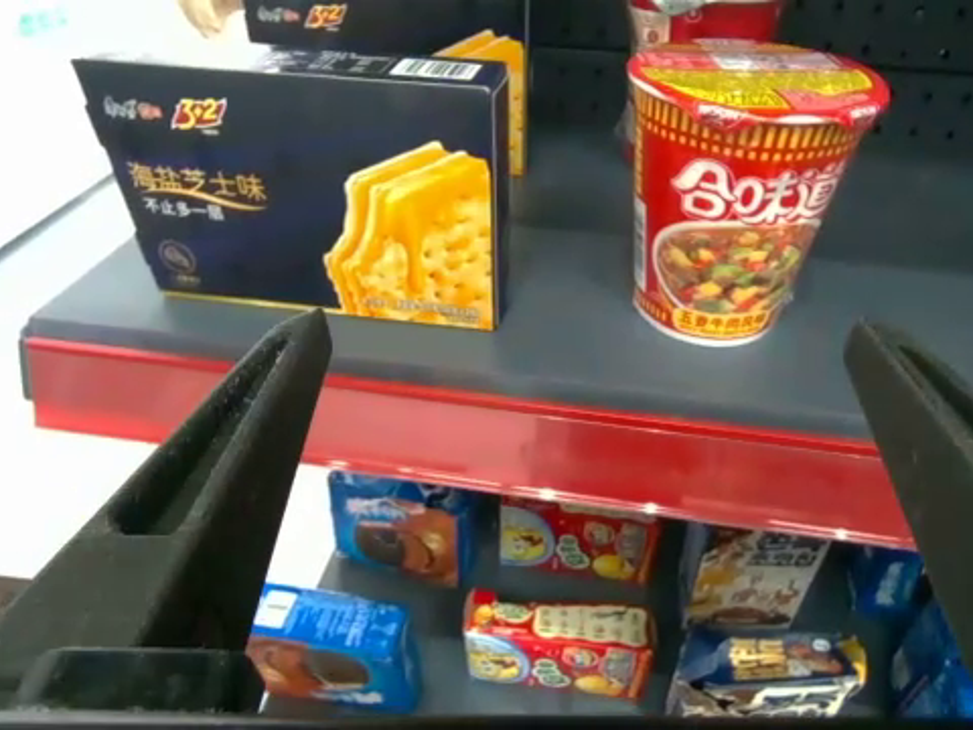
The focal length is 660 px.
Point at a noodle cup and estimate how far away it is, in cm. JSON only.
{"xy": [749, 193], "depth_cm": 27.8}
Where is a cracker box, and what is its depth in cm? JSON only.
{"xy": [325, 193], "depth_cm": 32.0}
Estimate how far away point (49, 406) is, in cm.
35.4
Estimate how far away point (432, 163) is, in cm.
30.0
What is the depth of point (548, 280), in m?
0.374
